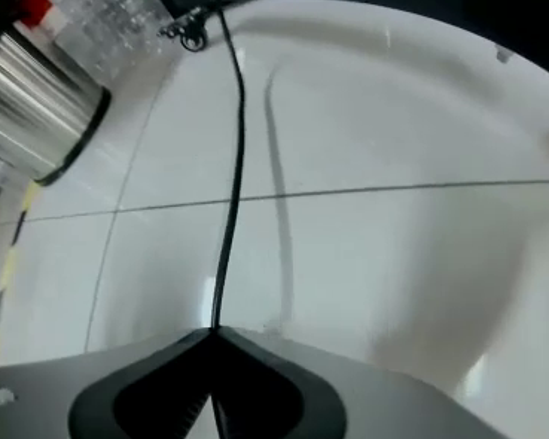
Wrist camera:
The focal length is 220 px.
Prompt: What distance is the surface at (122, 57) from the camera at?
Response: Around 36.4 cm.

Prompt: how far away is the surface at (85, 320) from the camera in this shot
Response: The surface at (85, 320) sits about 16.6 cm away.

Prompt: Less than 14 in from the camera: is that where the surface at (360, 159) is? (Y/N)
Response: Y.

